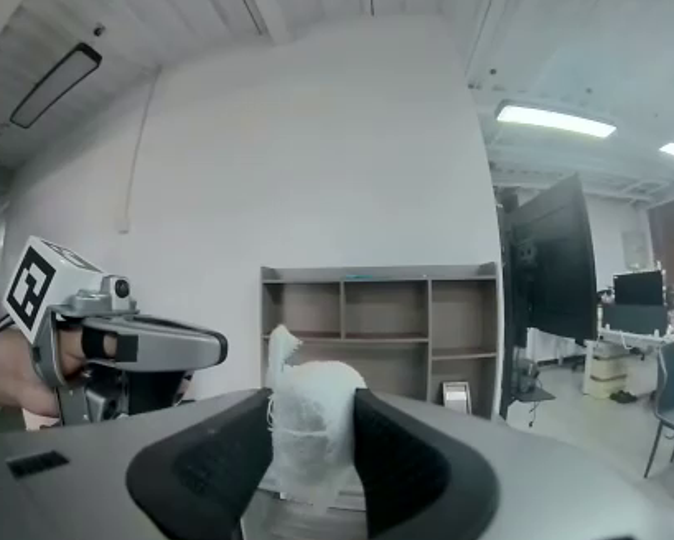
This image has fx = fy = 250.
Operator: Which is farther from the spot the photo was taken from, the spot at [196, 356] or the spot at [160, 137]?
Robot: the spot at [160, 137]
Operator: distance camera the spot at [182, 308]
(Unit: centimetres) A rough figure will do. Spell it out.
Robot: one hundred ten centimetres
Operator: Judging from the image, how far is the spot at [206, 175] from the spot at [213, 130] (centimetres)? A rough figure will do. Spell it out.
Robot: twenty-eight centimetres
Operator: What's the camera depth reading for the spot at [514, 148] (centimetres)? A rough figure will do. Spell it out.
Robot: two hundred thirty-three centimetres
